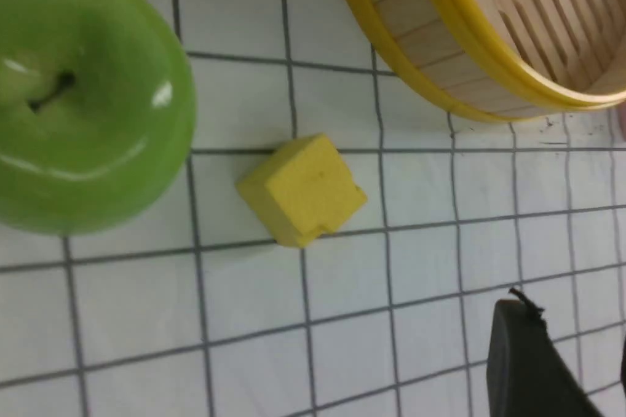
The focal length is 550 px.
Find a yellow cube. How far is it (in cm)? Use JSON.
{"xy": [300, 189], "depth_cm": 21.8}
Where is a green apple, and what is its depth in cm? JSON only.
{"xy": [74, 104], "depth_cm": 14.7}
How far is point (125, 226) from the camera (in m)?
0.22
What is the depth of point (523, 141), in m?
0.34
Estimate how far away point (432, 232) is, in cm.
30.1
